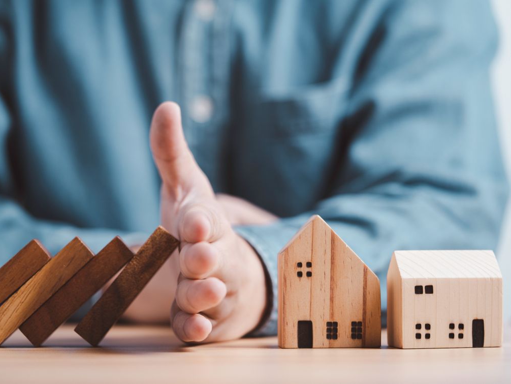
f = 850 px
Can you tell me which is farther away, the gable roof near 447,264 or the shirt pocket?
The shirt pocket is the more distant one.
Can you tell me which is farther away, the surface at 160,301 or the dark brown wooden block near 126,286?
The surface at 160,301 is the more distant one.
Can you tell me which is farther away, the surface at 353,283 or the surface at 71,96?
The surface at 71,96 is the more distant one.
